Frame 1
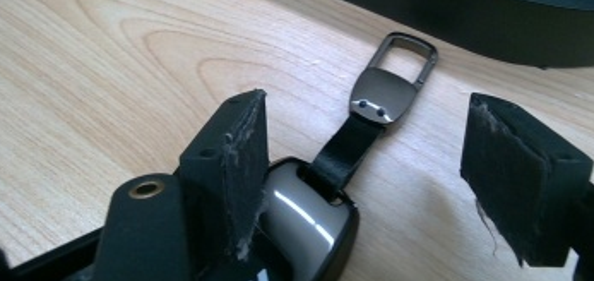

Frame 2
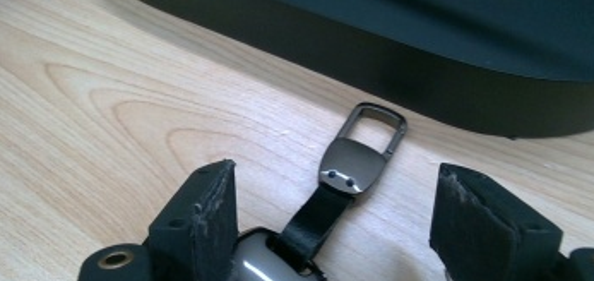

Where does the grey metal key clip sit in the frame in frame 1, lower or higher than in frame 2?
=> higher
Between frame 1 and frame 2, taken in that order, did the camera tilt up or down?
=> up
